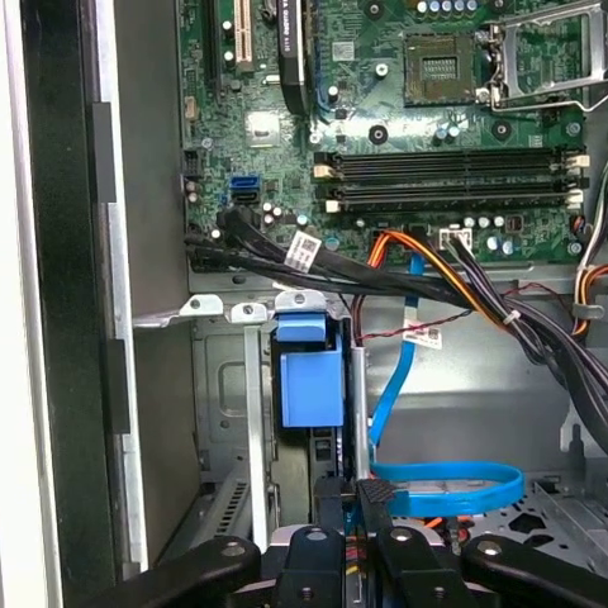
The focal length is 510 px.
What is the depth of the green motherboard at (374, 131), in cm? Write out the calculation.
Physical size ≈ 24.3 cm
Endpoints: (183, 131), (583, 131)
Apparent size = 583 - 183 = 400 px
Depth = focal length · physical size / apparent size = 510 · 24.3 / 400 = 31.0 cm
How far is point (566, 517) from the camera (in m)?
0.274
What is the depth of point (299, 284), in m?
0.256
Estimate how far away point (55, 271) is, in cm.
15.7
